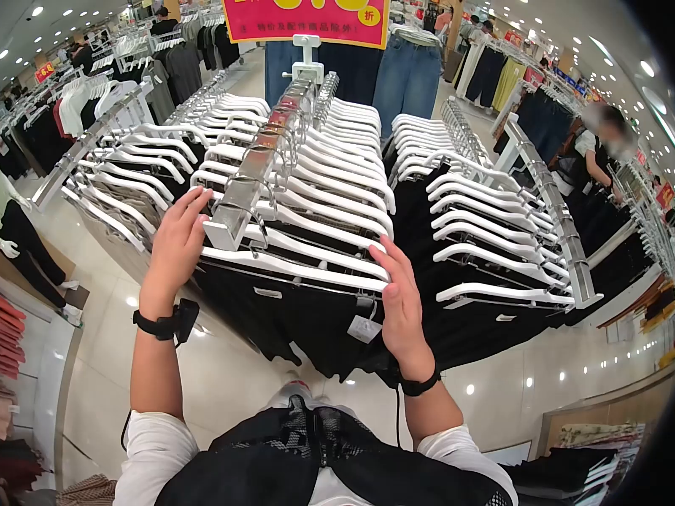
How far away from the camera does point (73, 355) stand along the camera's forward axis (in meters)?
1.05

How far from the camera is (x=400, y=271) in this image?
0.32 metres

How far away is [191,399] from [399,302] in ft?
5.17

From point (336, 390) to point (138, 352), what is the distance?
1441 millimetres

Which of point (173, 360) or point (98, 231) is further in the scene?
point (98, 231)

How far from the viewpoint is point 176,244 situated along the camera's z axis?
11.73 inches

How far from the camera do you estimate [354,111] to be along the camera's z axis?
2.622 ft

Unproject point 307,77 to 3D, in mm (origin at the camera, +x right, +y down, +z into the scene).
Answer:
(-43, -310, 380)

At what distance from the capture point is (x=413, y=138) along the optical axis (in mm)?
745

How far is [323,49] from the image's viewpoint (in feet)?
4.95

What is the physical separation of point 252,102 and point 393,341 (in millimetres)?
942

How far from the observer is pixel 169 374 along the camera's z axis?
11.55 inches

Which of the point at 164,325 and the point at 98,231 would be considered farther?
the point at 98,231

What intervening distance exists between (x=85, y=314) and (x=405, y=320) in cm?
241.3

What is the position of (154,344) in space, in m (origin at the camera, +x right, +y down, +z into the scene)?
(-0.253, 0.134, 0.282)

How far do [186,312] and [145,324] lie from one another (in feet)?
0.23

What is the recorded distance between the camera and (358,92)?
1.80 m

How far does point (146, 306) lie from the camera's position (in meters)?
0.28

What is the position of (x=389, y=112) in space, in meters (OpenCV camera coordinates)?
(0.487, -1.198, 1.979)

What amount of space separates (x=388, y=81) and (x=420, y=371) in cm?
212.1
